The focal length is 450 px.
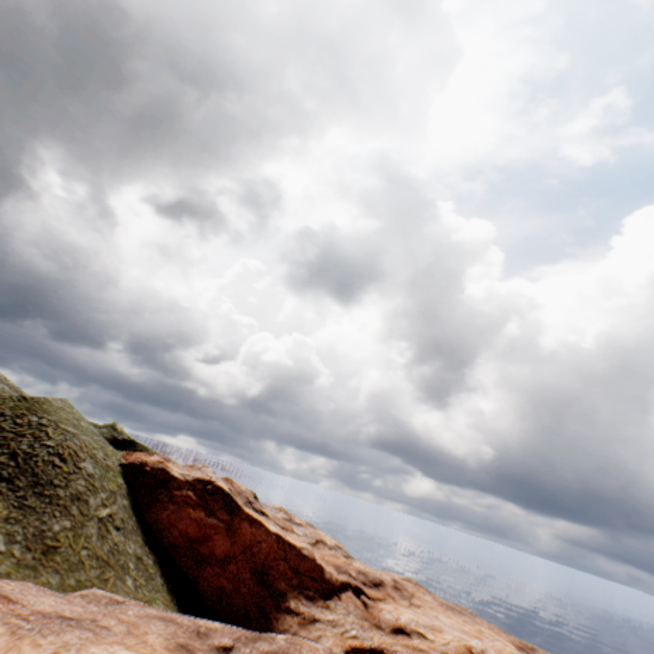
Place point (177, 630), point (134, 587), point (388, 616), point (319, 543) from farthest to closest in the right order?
point (319, 543) > point (388, 616) > point (134, 587) > point (177, 630)

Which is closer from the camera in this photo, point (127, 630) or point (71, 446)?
point (127, 630)

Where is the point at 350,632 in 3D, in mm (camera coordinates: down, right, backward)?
(26311, 1741, -42461)

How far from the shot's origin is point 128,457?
48966 mm

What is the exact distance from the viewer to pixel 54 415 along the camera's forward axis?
139 ft

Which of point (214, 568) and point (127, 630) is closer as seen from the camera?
point (127, 630)

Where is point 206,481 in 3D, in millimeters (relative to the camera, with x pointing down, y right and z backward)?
(15126, -12298, -45646)

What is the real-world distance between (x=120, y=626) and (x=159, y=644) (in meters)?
2.36

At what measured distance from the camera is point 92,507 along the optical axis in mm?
36010

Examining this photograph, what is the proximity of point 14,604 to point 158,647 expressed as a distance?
7681 millimetres

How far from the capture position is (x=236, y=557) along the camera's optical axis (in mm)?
42450

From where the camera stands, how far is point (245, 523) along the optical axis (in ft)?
146

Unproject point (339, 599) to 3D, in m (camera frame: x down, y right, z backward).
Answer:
(26.80, 0.88, -47.99)

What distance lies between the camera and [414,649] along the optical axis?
140ft

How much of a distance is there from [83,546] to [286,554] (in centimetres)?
1994

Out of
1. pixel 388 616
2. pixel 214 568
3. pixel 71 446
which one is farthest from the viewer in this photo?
pixel 388 616

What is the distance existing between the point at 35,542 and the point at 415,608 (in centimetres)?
4220

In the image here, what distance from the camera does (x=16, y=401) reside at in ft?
130

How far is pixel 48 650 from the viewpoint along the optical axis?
20919mm

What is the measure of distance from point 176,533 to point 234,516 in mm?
5404

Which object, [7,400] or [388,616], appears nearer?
[7,400]

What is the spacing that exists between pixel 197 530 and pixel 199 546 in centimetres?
126

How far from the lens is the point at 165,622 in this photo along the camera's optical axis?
28151mm
